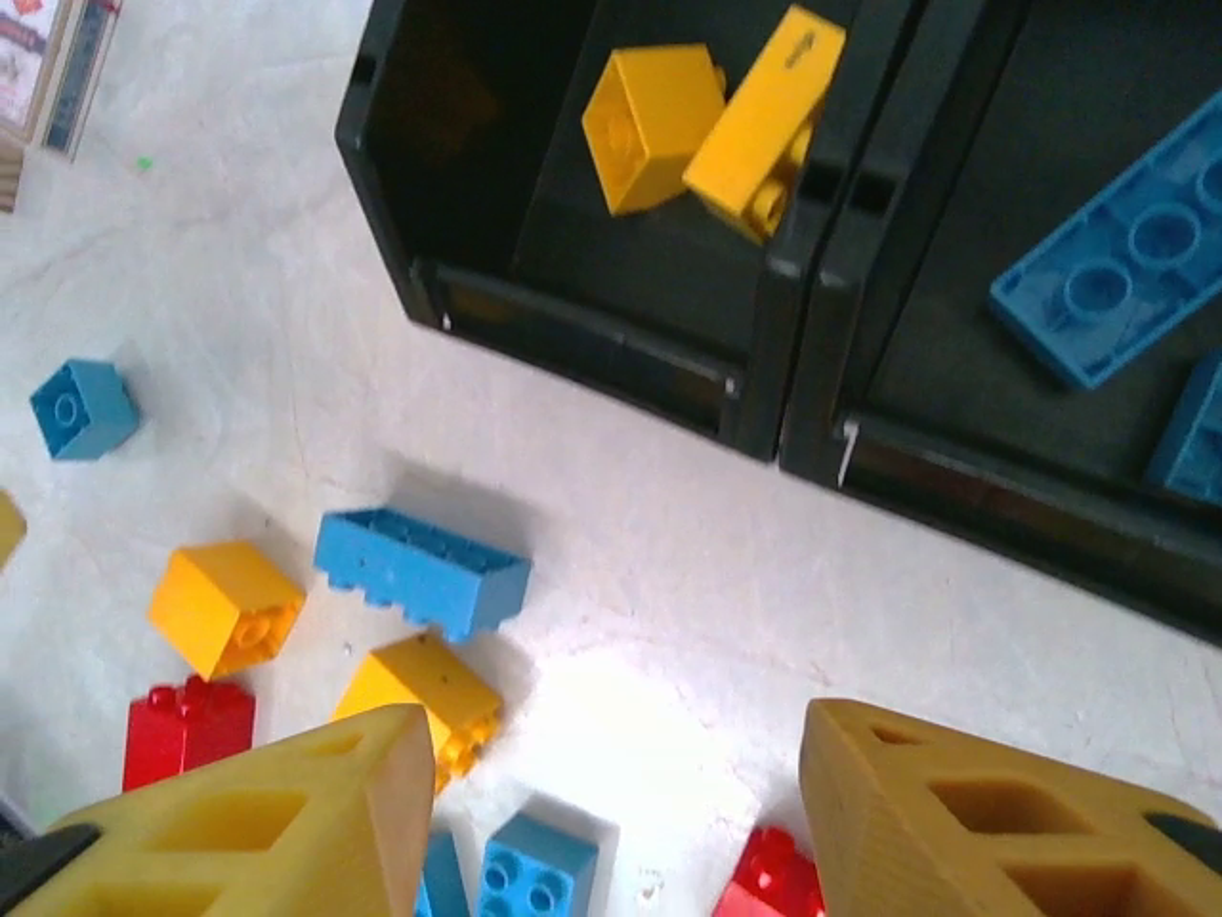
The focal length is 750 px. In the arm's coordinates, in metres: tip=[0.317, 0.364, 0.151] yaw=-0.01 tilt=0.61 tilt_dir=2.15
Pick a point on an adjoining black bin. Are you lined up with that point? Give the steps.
Adjoining black bin: at (993, 488)
Going straight down, the gripper lands at: (781, 596)
Error right in the image: about 0.052 m
Error up in the image: about 0.031 m
Image right, in the arm's axes = (cos(yaw), sin(yaw)) = (cos(-0.01), sin(-0.01)) = (1.000, -0.010)
Image up, in the arm's axes = (-sin(yaw), cos(yaw)) = (0.010, 1.000)
Move = error right * image right + error up * image up = 0.052 * (1.000, -0.010) + 0.031 * (0.010, 1.000) = (0.052, 0.030) m
Target = tip + move = (0.317, 0.364) + (0.052, 0.030) = (0.369, 0.394) m
Distance to move = sqrt(0.052^2 + 0.030^2) = 0.060 m
Lined up (within 0.02 m)? 0.060 >= 0.02, so no
